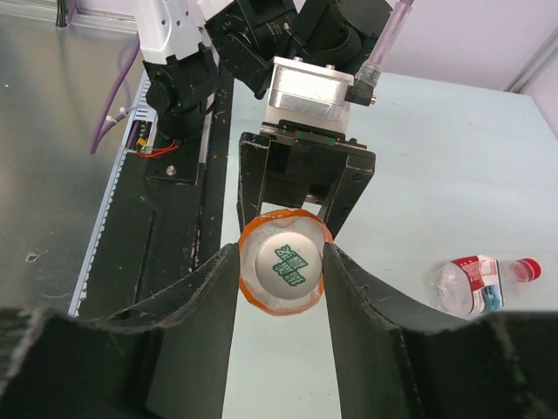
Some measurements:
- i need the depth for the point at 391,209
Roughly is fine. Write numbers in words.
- twenty-two inches
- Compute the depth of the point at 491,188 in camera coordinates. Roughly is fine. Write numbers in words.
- twenty-four inches
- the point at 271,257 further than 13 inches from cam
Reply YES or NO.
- NO
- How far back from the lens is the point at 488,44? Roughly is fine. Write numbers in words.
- thirty inches
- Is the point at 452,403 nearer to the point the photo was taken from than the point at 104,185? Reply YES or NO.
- YES
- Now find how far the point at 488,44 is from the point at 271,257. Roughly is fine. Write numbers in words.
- thirty-five inches
